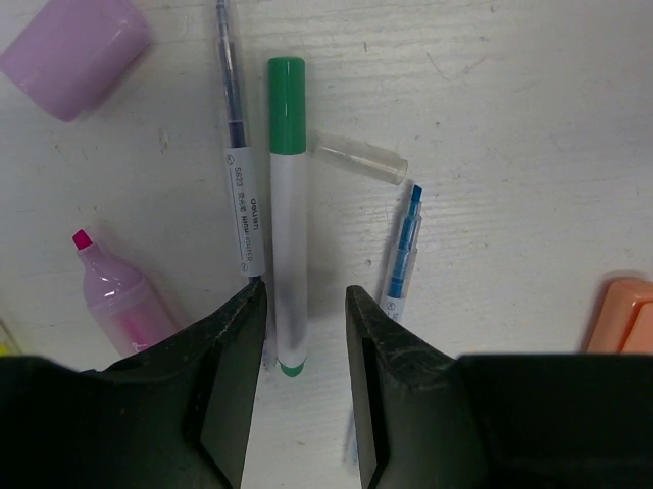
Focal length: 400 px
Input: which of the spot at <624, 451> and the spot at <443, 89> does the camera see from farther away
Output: The spot at <443, 89>.
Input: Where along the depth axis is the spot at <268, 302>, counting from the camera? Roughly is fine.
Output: 16 cm.
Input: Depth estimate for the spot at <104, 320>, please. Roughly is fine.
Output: 15 cm.
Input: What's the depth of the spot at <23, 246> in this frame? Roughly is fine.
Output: 15 cm.
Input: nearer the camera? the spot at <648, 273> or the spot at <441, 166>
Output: The spot at <441, 166>.
